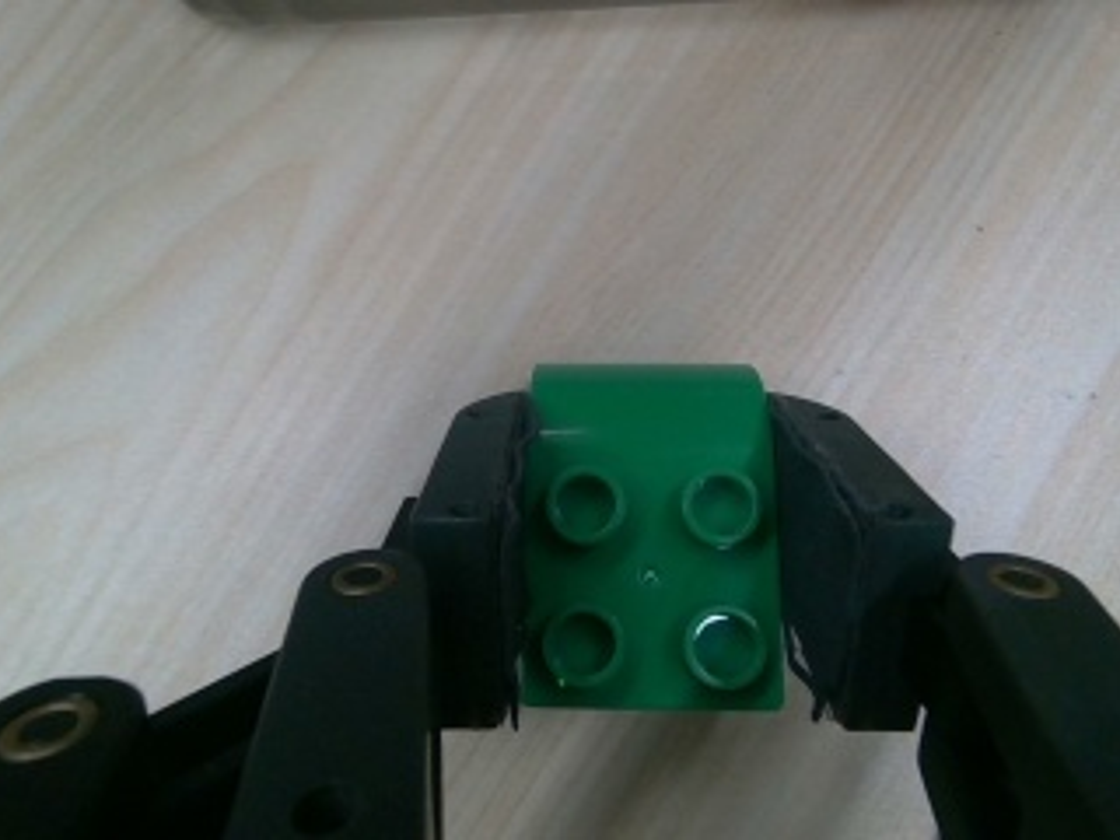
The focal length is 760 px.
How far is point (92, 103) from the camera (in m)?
0.14
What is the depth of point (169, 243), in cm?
13.4
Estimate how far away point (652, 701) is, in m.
0.08
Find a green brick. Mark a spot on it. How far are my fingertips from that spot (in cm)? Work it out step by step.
Where the fingertips would meet: at (645, 471), depth ≈ 11.4 cm
Green brick: at (649, 505), depth ≈ 8.6 cm
Forward = object depth − fingertip depth = 8.6 − 11.4 = -2.8 cm
Right of the fingertips ≈ -0.2 cm
Down from the fingertips ≈ 0.2 cm
Straight-line distance = √(forward² + right² + down²) = √((-2.8)² + (-0.2)² + 0.2²) = 2.8 cm
